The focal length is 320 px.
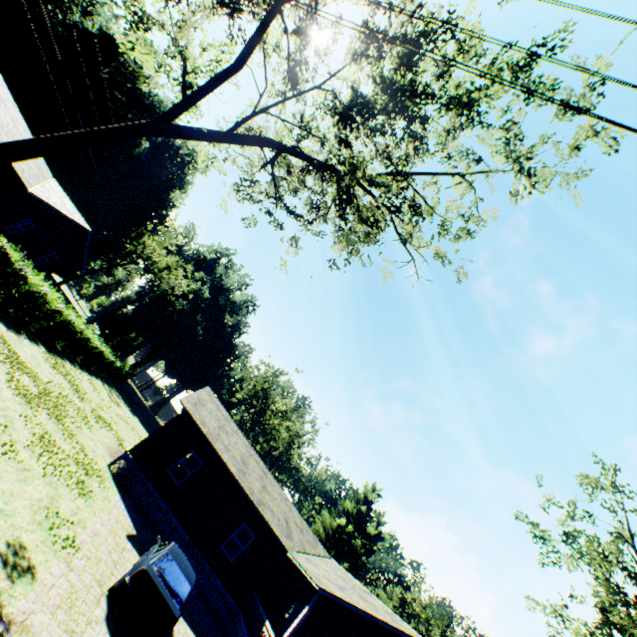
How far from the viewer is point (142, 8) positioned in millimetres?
10328

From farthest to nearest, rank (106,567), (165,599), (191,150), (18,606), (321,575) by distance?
(191,150) → (321,575) → (106,567) → (165,599) → (18,606)

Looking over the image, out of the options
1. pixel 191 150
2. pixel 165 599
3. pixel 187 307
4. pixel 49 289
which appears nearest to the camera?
pixel 165 599

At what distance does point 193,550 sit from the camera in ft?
54.6

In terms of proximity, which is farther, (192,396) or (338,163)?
(192,396)

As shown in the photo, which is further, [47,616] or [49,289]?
[49,289]

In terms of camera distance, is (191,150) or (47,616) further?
(191,150)

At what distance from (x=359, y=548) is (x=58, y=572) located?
65316 millimetres

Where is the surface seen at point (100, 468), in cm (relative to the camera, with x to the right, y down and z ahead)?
(-1023, 701, 1491)

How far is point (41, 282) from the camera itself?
17.5 meters

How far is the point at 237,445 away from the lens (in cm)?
2094

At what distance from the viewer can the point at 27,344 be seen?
56.9 feet

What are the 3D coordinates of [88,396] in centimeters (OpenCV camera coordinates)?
(-1670, 566, 2308)

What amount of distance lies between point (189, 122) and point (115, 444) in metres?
20.2

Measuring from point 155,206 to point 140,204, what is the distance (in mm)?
4006

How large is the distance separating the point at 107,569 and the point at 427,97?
58.1 feet

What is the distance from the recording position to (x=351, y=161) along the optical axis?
1391cm

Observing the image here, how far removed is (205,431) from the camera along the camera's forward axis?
57.3 feet

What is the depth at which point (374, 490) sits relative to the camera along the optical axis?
59.1 m

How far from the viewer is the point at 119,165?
172ft

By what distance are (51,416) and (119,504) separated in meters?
4.89

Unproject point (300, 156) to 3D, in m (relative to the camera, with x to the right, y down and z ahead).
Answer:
(-0.80, -7.05, 13.89)

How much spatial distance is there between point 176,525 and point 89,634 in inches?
424
